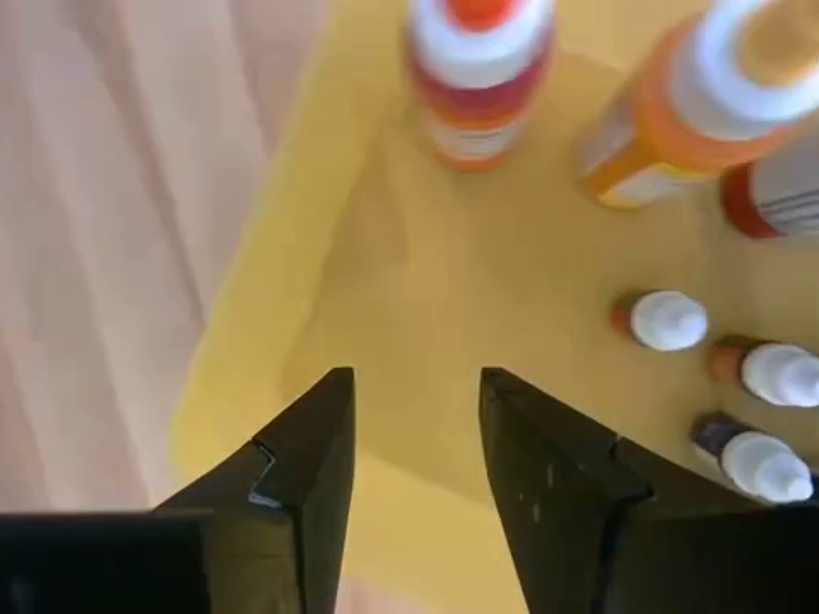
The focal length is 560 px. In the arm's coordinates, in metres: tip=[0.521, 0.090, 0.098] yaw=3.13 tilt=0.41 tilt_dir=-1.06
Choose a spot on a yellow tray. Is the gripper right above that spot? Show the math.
Yellow tray: pixel (395, 324)
Going straight down, the gripper lands at: (460, 355)
Offset right in the picture ≈ -0.024 m
Offset up in the picture ≈ 0.011 m
Picture right, in the arm's axes = (cos(yaw), sin(yaw)) = (cos(3.13), sin(3.13)) = (-1.000, 0.012)
Picture up, in the arm's axes = (-sin(yaw), cos(yaw)) = (-0.012, -1.000)
Move = offset right * picture right + offset up * picture up = -0.024 * (-1.000, 0.012) + 0.011 * (-0.012, -1.000) = (0.024, -0.011) m
Target = tip + move = (0.521, 0.090) + (0.024, -0.011) = (0.545, 0.079) m
Distance to move = sqrt(0.024^2 + (-0.011)^2) = 0.026 m
Lined up (within 0.02 m)? 0.026 >= 0.02, so no
